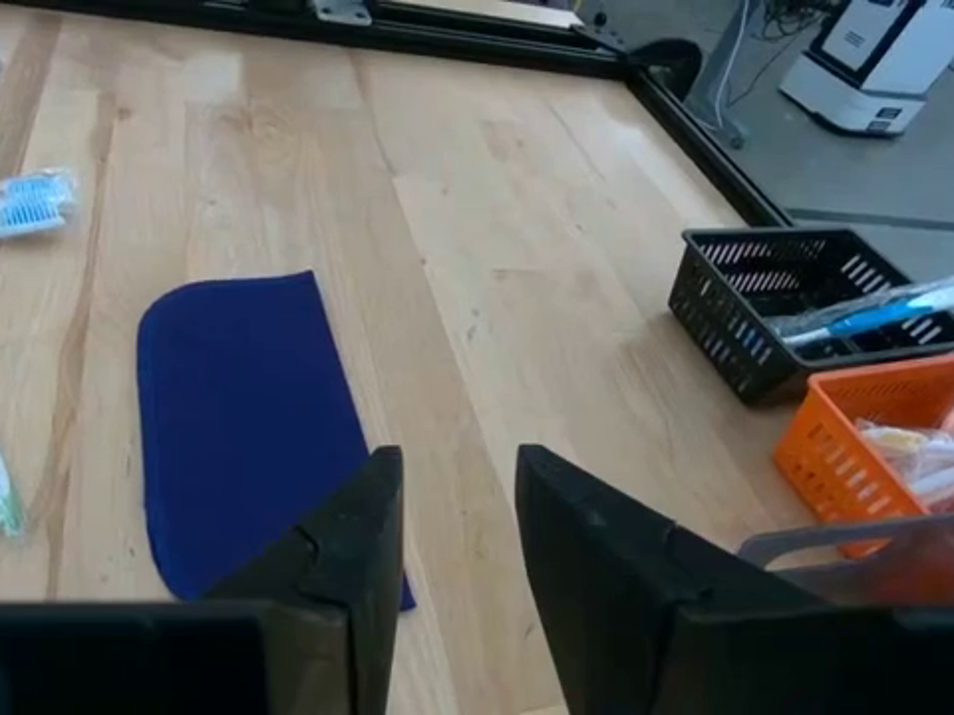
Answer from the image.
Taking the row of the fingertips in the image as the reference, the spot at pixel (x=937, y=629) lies below it.
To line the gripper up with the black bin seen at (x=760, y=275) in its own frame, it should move 24 cm to the right and 4 cm down.
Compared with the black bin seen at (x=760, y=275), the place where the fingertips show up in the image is lower.
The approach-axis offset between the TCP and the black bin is 33 cm.
